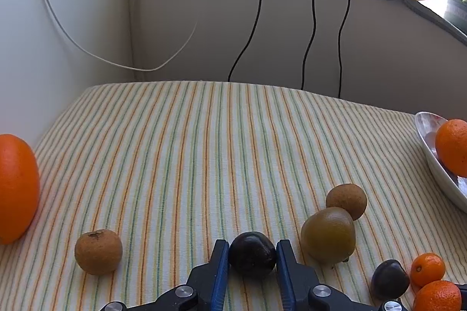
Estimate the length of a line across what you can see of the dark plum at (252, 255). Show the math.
Actual span ≈ 2.4 cm
Opposite edges: (246, 277), (259, 232)
Span in pixels = √((259 - 246)² + (277 - 232)²) = 47 px
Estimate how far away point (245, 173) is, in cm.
16.4
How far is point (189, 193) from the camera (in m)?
0.146
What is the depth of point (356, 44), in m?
0.342
